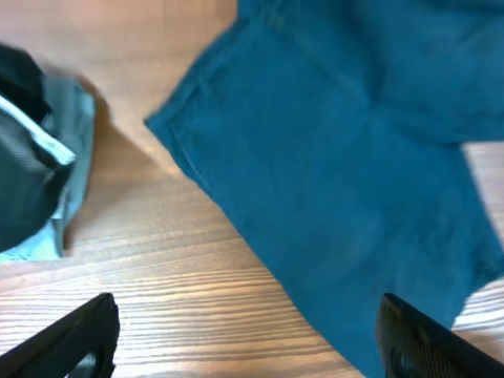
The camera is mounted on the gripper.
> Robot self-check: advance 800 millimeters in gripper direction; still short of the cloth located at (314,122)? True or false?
false
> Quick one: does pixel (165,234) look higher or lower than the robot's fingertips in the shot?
higher
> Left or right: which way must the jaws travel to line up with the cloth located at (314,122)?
right
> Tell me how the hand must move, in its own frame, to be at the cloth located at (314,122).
right 79 millimeters, down 39 millimeters and forward 346 millimeters
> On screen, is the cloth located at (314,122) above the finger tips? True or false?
true
